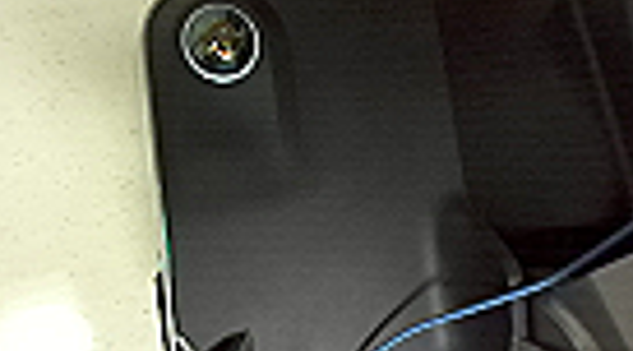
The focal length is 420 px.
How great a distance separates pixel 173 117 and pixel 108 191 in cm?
34.3

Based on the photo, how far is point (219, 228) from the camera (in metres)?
0.29

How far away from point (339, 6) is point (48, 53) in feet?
1.46

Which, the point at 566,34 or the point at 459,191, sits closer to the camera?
the point at 459,191

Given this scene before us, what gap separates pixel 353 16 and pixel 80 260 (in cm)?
48.8

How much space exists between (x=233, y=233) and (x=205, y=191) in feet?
0.12

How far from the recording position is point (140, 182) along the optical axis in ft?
1.91

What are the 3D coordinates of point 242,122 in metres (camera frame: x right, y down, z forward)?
(-0.054, -0.039, 0.303)

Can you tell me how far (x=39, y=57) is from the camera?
1.830 feet

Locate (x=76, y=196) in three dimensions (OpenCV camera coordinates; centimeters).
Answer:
(-32.6, 2.8, 56.7)

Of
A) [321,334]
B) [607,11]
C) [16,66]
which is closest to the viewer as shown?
[321,334]

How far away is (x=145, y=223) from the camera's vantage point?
584 millimetres

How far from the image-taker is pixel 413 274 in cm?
31.3

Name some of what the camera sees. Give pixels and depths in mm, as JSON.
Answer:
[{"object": "pale speckled floor", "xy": [30, 187], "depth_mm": 558}]

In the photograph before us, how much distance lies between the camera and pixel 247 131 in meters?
0.30

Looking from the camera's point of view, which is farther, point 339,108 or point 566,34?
point 566,34

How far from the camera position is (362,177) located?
31.6 centimetres

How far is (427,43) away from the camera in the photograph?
0.34 m
